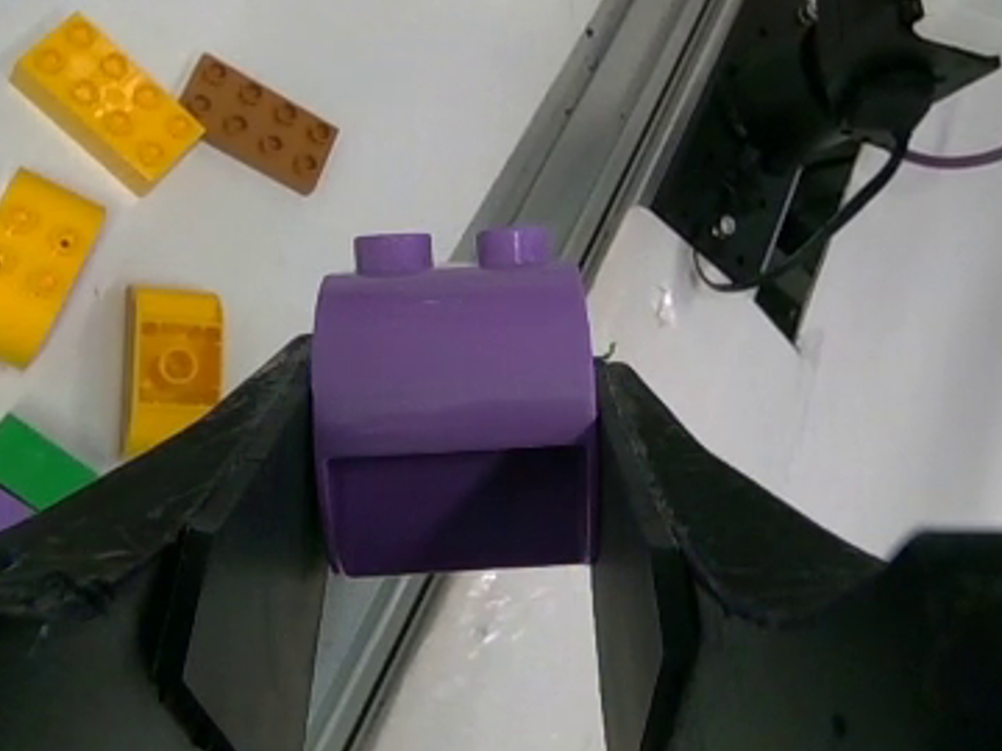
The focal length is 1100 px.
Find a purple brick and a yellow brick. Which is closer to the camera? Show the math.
Purple brick: at (446, 371), depth ≈ 12.2 cm
Yellow brick: at (76, 76), depth ≈ 39.4 cm
Comparison: 12.2 < 39.4
Closer to the camera: purple brick
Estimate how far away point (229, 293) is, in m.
0.422
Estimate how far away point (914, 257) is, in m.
0.662
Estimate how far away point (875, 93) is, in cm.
49.9
